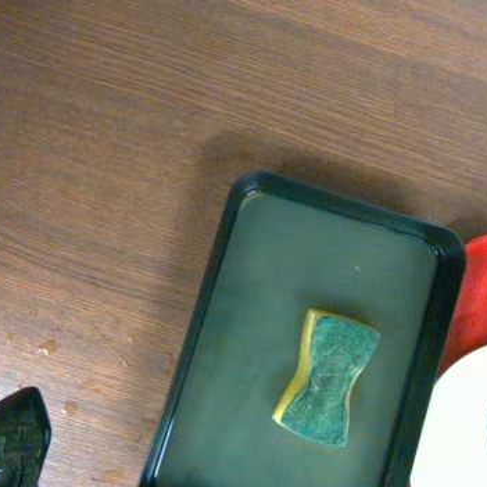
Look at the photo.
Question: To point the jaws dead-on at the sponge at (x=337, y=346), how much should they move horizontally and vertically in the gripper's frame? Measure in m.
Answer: 0.050 m right; 0.145 m down

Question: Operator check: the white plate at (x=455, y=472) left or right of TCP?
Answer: right

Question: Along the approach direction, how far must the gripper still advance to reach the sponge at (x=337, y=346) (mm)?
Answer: 206 mm

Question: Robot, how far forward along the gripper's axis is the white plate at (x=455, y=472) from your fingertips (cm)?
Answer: 17.7 cm

